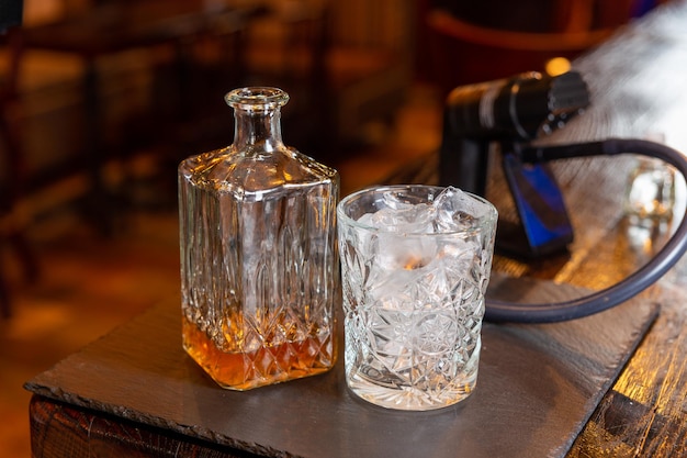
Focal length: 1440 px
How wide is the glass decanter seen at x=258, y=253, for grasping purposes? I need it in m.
0.087 m
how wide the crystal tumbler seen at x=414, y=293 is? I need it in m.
0.078 m
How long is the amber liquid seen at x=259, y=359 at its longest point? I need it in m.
0.085 m
